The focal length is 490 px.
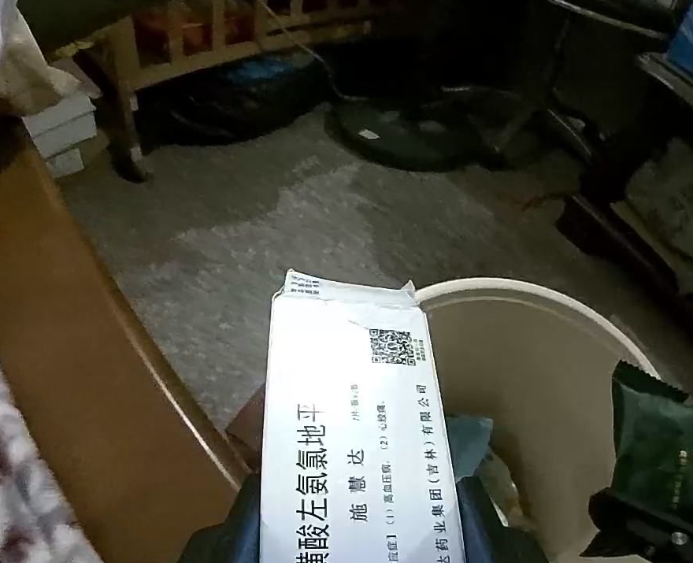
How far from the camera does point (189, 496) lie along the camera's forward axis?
0.153 meters

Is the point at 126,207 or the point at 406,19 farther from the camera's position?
the point at 406,19

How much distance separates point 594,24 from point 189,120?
2.958 ft

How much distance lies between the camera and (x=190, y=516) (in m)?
0.148

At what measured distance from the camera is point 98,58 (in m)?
0.829

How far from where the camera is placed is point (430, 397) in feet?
0.393

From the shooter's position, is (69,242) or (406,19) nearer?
(69,242)

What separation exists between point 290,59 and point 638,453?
1.052 metres

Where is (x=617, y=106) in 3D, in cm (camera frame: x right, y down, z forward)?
(65.8, -46.8, 102.6)

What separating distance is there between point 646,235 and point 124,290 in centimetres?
95.5

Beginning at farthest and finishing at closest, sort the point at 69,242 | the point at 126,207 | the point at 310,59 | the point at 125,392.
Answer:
the point at 310,59 → the point at 126,207 → the point at 69,242 → the point at 125,392

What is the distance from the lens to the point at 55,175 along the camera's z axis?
88.8cm

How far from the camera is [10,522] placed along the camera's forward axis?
0.378ft

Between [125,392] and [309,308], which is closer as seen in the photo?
[309,308]

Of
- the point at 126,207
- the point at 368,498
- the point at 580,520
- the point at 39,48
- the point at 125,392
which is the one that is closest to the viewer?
the point at 368,498

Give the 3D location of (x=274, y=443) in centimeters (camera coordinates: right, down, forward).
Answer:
(-1.7, 3.7, 10.7)

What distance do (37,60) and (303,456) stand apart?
33.8 cm

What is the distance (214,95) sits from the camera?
3.142 ft

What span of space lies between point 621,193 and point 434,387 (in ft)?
3.018

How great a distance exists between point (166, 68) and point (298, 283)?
2.912 feet

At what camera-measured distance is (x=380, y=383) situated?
121 millimetres

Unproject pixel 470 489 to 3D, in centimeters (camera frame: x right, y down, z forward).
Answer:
(2.9, 4.7, 10.2)

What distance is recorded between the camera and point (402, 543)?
93 mm
